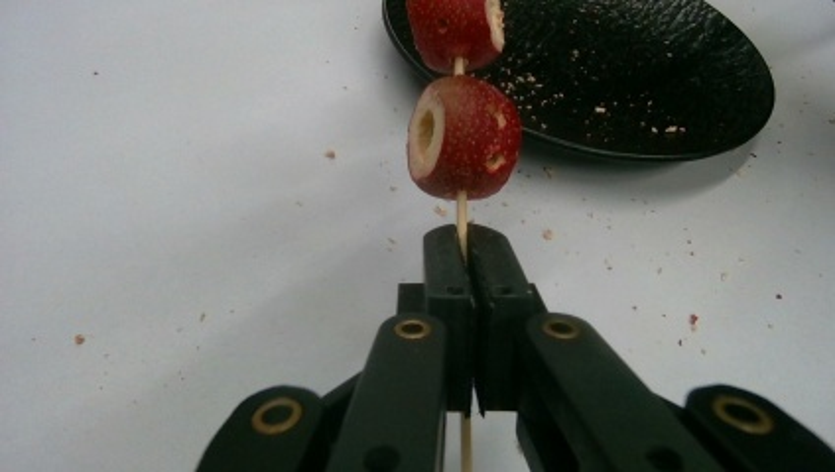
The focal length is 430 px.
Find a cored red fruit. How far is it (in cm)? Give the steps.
Position in the image: (465, 124)
Edges: (464, 75), (464, 191)
Apparent span = 191 - 75 = 116 px
Real span: about 2.5 cm
Distance = focal length * real span / apparent span = 430 * 2.5 / 116 = 9.3 cm
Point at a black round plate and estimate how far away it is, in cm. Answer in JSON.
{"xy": [633, 77], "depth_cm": 23.1}
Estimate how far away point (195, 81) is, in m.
0.204
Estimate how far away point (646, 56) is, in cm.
24.6
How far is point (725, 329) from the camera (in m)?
0.156
